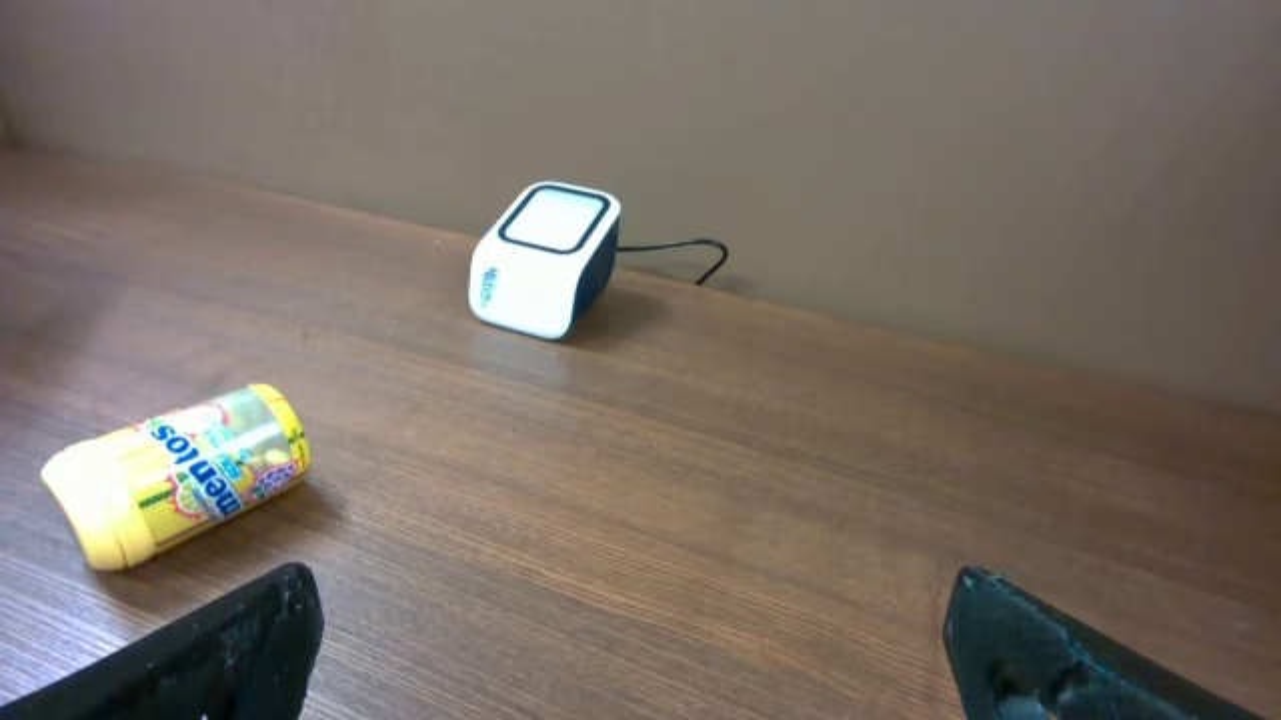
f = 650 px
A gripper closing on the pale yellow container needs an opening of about 5 cm.
